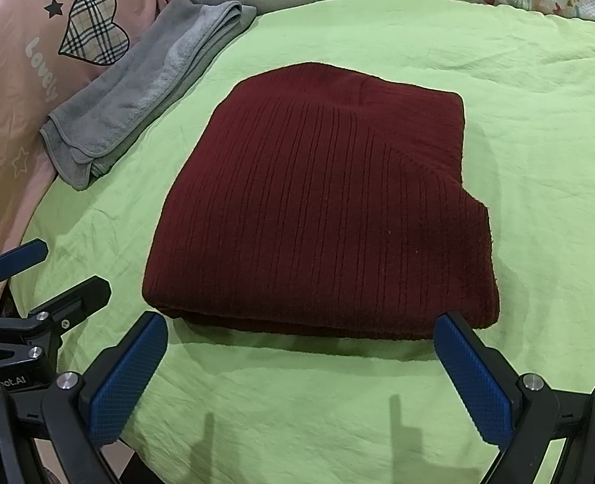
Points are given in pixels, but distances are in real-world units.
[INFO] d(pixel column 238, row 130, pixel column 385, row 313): 18.2 centimeters
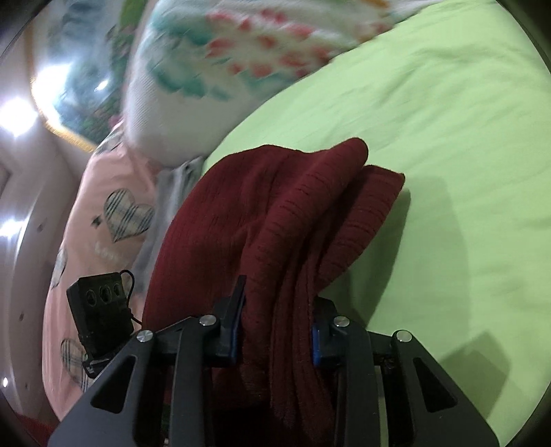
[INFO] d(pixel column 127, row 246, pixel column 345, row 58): 84.3 centimeters
